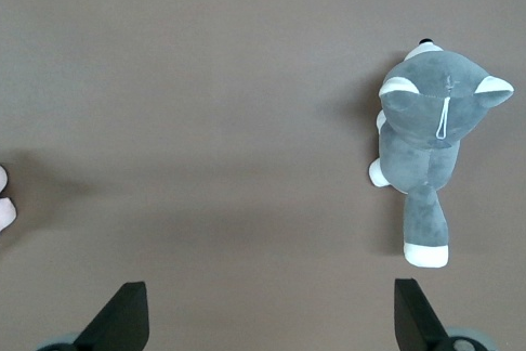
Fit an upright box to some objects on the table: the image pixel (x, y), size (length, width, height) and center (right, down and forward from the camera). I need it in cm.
- gray plush toy: [431, 100], [25.9, 12.7, 16.0], [18.4, -2.9, 50.6] cm

